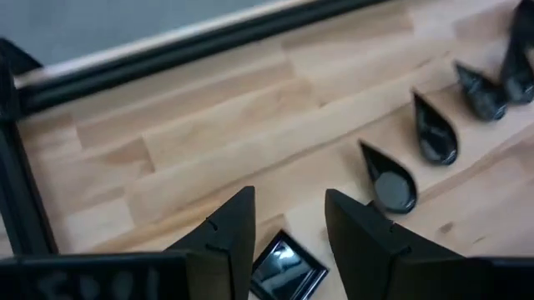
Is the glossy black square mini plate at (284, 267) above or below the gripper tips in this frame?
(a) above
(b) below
b
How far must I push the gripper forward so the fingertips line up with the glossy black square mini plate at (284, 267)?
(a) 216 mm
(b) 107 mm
b
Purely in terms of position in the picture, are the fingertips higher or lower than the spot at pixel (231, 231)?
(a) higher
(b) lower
a
